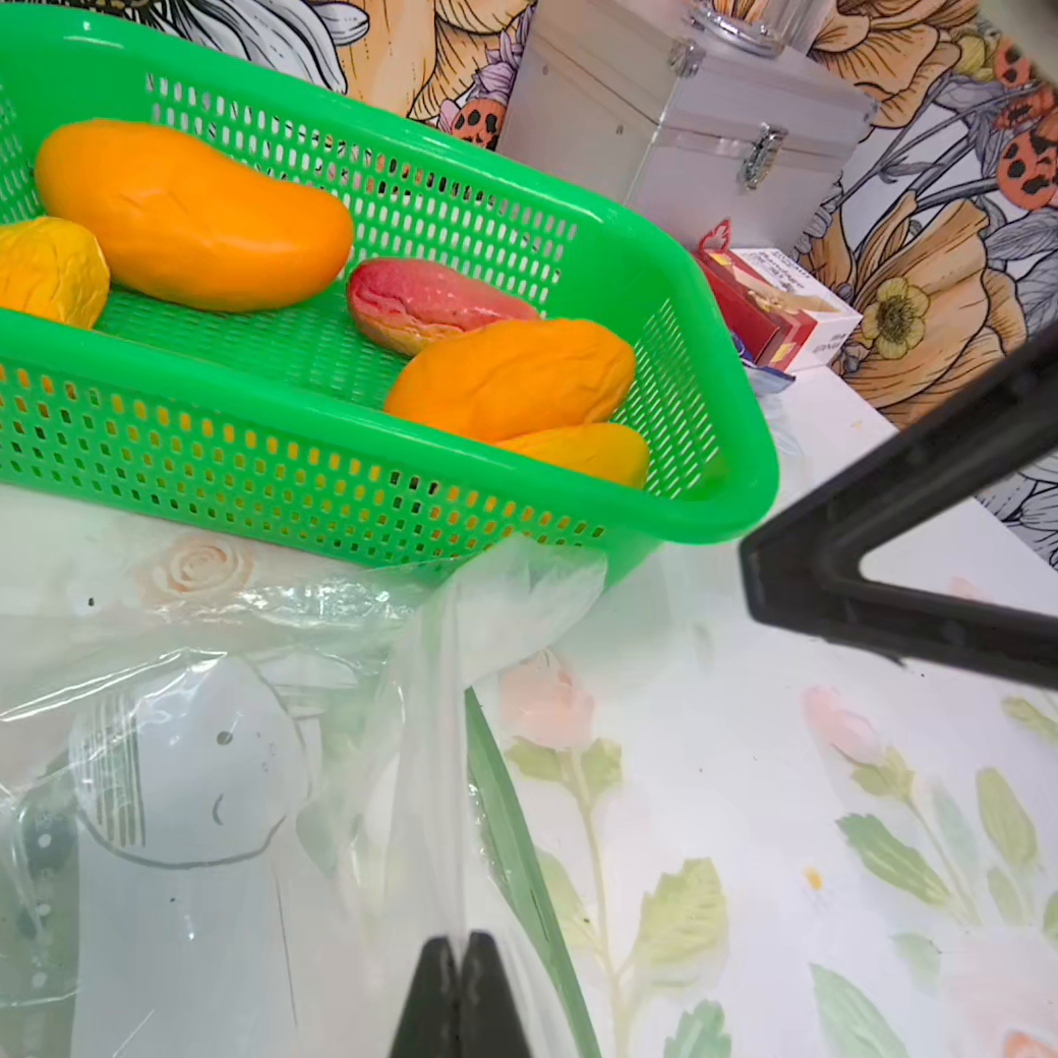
The mango at pixel (226,239) has a width of 77 millimetres.
